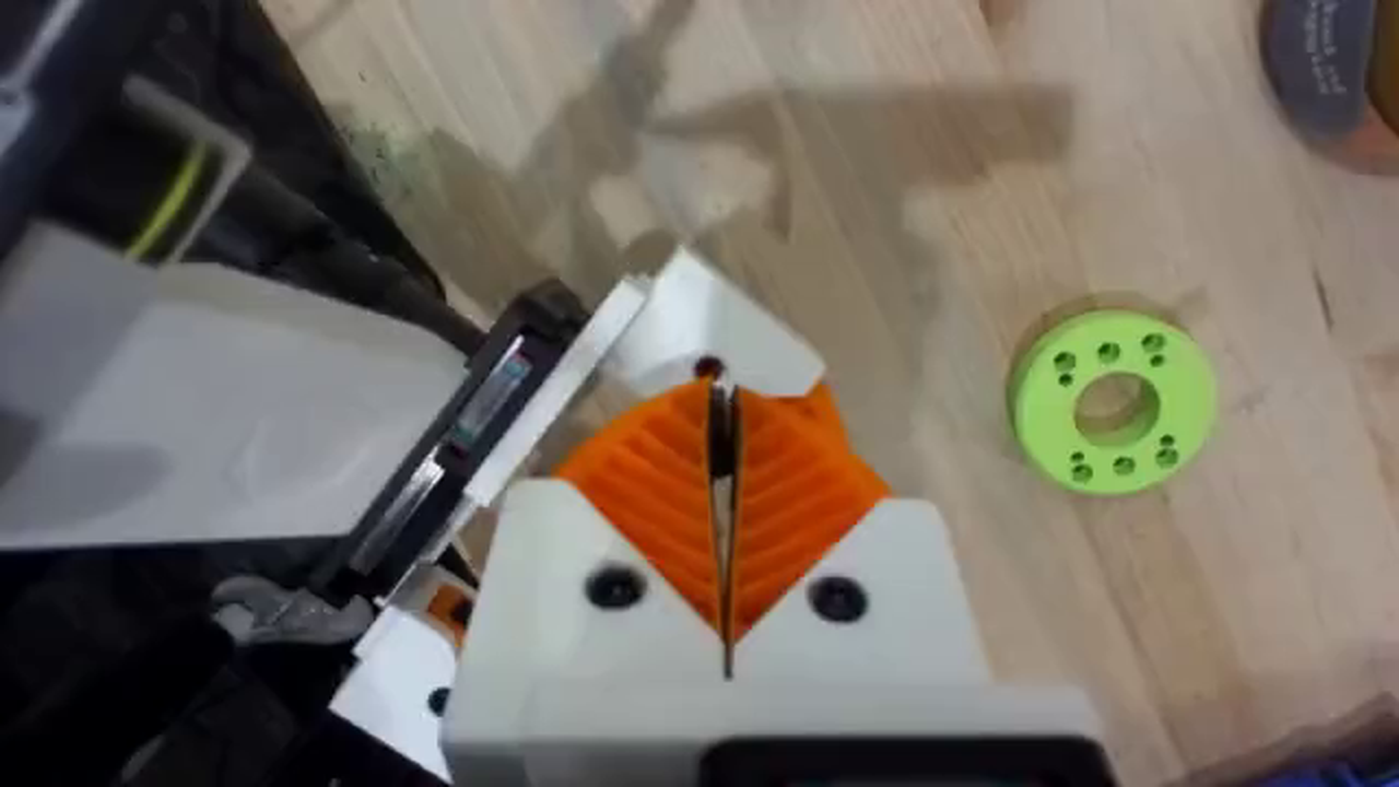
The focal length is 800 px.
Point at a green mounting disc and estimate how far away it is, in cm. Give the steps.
Position in the image: (1115, 451)
Endpoints: (1010, 402), (1214, 402)
Size in the image = 1214 − 1010 = 204 px
Real size ≈ 8.9 cm
Depth = focal length × real size ÷ size in the image = 800 × 8.9 ÷ 204 = 34.9 cm
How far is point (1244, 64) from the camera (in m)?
0.34
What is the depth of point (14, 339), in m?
0.11
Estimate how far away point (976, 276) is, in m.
0.38
